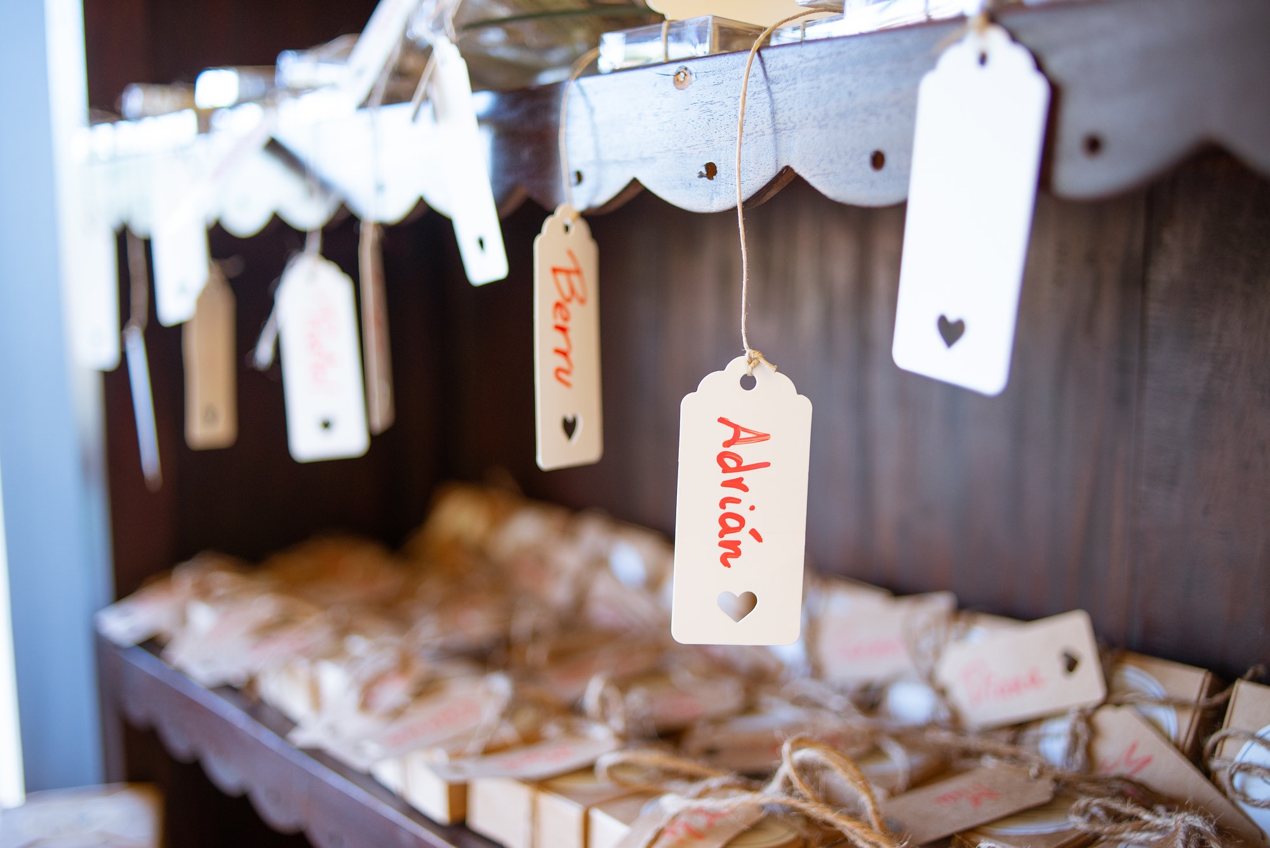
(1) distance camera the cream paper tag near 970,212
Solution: The depth is 41.6 centimeters.
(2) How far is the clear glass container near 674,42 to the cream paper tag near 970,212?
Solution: Estimated: 14.4 centimeters.
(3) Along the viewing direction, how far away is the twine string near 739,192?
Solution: Its depth is about 47.6 centimeters.
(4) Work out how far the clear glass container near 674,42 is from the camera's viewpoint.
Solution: 51.4 centimeters from the camera.
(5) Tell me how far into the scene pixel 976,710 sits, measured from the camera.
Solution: Pixel 976,710 sits about 63.9 centimeters away.
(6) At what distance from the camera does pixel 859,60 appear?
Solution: Roughly 45.1 centimeters.
